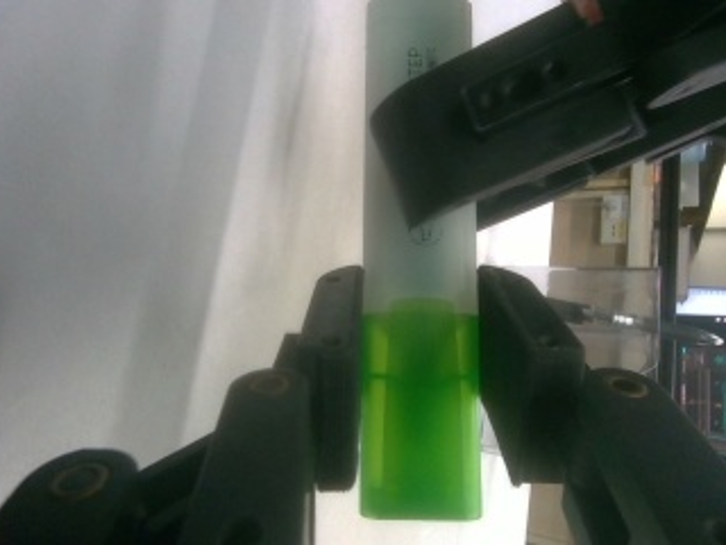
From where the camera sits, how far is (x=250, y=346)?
0.453ft

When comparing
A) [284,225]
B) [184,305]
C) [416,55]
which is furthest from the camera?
[284,225]

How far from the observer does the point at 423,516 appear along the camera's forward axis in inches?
2.95

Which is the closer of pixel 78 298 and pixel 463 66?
pixel 463 66

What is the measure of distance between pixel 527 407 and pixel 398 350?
0.02 meters

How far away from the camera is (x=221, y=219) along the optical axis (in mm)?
128

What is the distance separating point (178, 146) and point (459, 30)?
0.07 metres

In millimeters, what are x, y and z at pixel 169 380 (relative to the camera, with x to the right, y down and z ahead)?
(-45, 25, 115)

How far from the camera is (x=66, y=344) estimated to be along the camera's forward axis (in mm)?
95

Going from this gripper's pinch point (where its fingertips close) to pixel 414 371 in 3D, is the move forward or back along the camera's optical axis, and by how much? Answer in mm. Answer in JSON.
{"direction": "back", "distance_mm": 33}

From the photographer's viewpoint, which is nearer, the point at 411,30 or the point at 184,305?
the point at 411,30

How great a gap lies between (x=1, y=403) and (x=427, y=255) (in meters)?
0.08

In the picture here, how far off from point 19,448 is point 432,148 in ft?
0.29

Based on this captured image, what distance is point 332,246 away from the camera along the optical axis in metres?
0.17

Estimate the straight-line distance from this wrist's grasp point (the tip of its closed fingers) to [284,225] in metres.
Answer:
0.06

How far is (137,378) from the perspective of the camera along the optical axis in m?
0.11

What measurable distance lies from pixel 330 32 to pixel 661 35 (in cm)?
12.4

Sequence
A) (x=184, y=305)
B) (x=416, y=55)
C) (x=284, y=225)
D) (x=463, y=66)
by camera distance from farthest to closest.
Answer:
(x=284, y=225) → (x=184, y=305) → (x=416, y=55) → (x=463, y=66)

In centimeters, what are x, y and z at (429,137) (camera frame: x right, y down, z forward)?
(0.9, -1.9, 6.9)

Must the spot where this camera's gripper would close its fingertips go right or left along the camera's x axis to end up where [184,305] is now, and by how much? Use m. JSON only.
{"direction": "left", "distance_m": 0.054}

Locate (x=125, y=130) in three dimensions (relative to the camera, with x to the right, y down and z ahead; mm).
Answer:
(-50, -30, 105)

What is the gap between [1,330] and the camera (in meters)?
0.09

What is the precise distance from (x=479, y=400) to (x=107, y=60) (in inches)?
3.87

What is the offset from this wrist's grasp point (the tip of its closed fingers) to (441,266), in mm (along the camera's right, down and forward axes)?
(1, -8, -29)

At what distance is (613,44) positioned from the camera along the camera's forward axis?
0.07 m

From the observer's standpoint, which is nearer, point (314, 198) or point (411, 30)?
point (411, 30)

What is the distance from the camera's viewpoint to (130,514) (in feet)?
0.18
